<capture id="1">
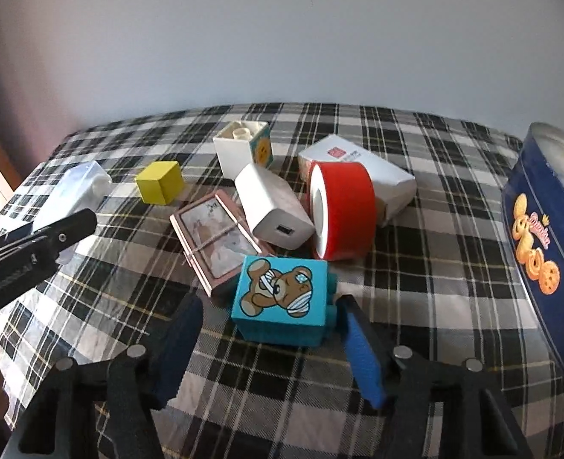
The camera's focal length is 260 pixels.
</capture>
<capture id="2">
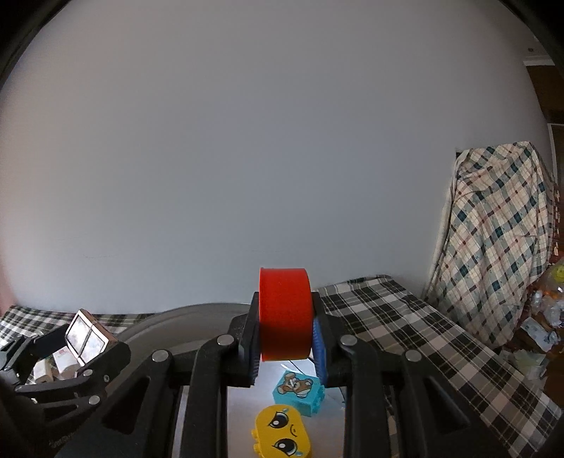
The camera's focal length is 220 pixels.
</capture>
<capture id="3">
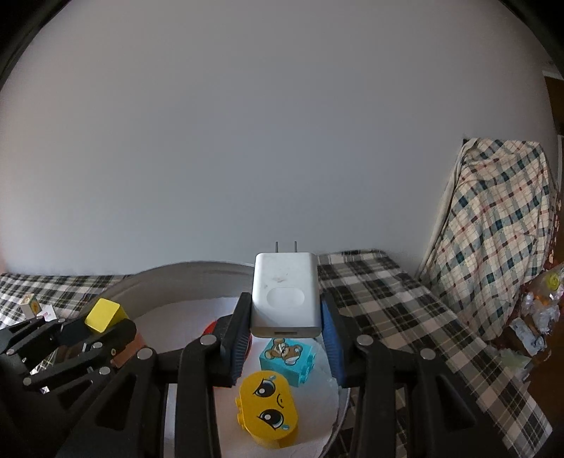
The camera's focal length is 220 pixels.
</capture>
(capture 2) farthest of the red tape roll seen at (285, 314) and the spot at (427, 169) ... spot at (427, 169)
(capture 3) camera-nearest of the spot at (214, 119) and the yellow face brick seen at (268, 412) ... yellow face brick seen at (268, 412)
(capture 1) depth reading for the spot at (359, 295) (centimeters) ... 13.2
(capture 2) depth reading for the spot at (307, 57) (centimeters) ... 27.7
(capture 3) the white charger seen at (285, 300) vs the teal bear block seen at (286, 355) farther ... teal bear block
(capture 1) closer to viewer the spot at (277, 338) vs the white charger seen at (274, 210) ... spot at (277, 338)
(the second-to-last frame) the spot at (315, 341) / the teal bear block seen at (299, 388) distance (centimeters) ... 11.9
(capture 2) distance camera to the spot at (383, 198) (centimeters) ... 38.6
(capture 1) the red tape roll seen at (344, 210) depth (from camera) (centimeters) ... 11.1
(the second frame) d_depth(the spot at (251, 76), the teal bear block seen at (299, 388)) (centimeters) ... 10.9
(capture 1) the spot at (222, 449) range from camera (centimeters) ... 8.4
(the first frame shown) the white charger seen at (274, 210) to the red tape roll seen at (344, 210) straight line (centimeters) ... 3.5
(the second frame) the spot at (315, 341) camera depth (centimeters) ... 8.6
